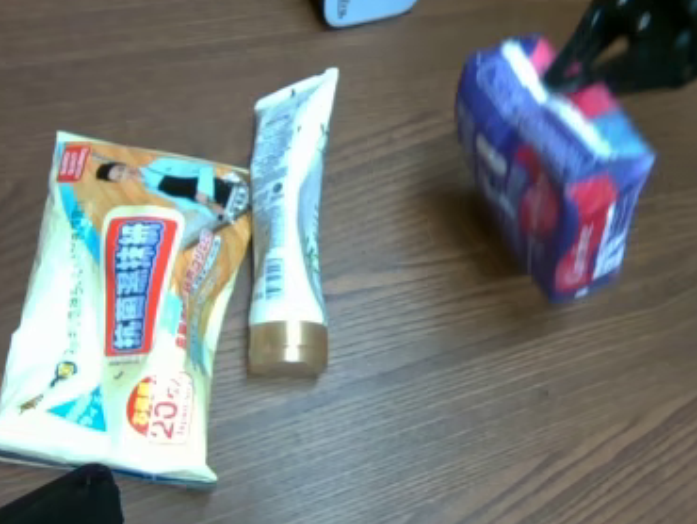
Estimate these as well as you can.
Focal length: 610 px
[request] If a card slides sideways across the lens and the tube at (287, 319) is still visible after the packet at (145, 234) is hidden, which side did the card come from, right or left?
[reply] Left.
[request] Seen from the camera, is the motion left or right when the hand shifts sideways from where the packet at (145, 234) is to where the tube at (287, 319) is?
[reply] Right.
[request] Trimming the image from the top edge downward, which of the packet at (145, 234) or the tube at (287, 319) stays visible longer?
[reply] The tube.
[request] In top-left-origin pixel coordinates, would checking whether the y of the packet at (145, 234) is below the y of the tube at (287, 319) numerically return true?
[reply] Yes.
